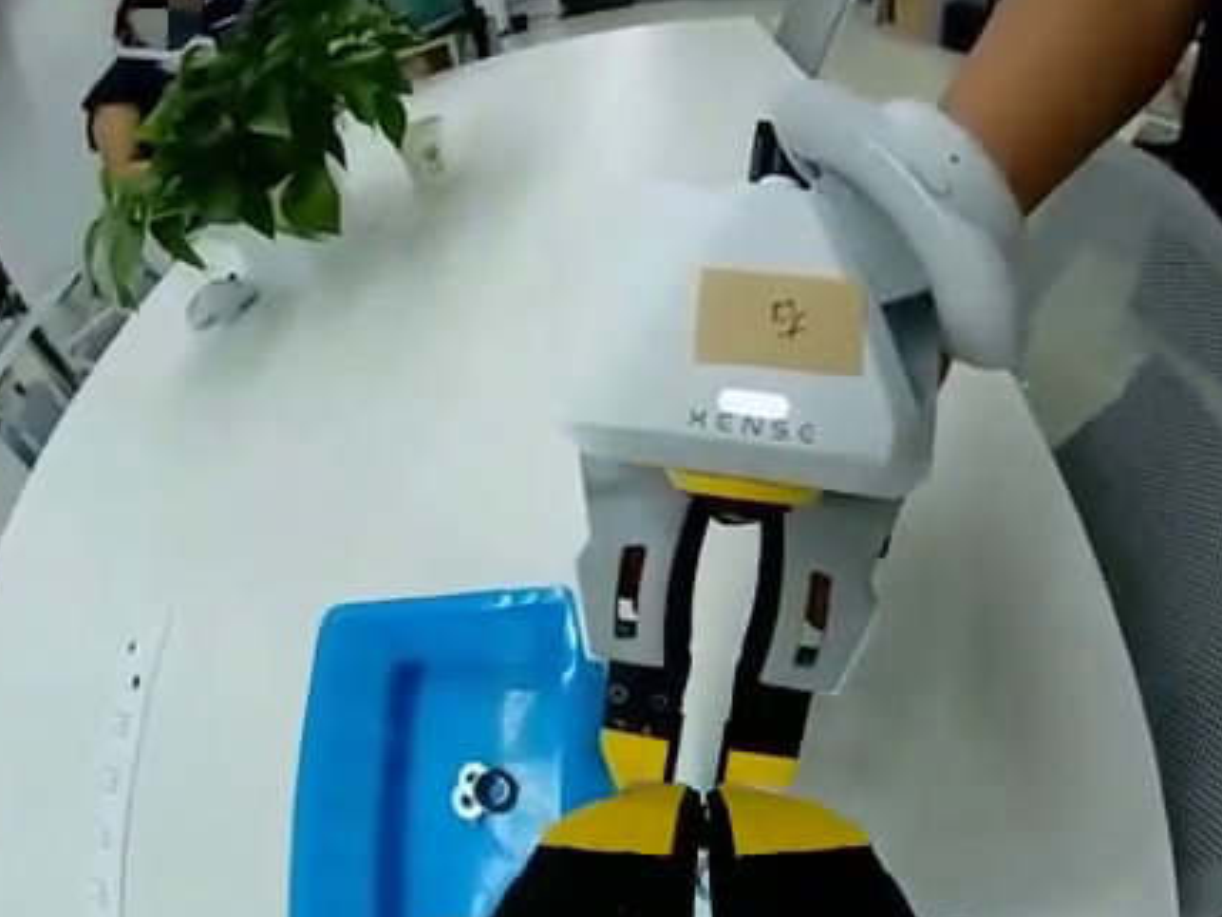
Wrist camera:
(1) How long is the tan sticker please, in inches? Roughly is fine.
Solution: It measures roughly 1 in.
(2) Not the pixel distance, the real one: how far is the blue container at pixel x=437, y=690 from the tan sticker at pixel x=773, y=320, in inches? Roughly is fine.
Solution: About 9 in apart.
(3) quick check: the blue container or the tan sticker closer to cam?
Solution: It's the tan sticker.
